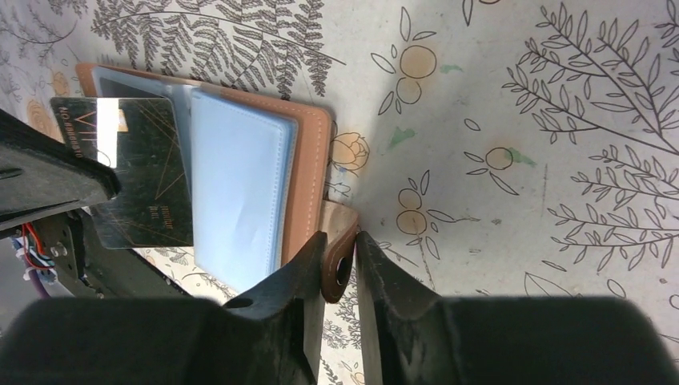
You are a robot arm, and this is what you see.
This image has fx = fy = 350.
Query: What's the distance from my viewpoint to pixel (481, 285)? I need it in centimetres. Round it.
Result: 14
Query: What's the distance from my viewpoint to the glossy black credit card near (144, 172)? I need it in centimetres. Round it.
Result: 18
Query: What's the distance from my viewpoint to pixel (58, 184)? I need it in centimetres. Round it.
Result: 17
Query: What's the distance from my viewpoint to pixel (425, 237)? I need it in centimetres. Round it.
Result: 14
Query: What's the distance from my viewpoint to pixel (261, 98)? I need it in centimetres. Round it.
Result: 15
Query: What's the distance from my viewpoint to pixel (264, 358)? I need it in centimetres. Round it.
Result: 5
